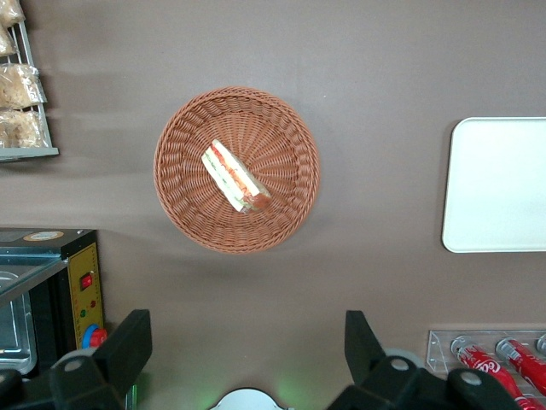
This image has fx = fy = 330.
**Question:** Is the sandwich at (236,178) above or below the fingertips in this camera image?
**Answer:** above

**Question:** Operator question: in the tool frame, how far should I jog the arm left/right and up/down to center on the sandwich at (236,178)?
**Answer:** 1.9 inches left; 1.6 inches up

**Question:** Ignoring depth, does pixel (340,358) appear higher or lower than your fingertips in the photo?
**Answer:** lower

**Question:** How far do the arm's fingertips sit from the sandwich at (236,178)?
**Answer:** 15.4 inches

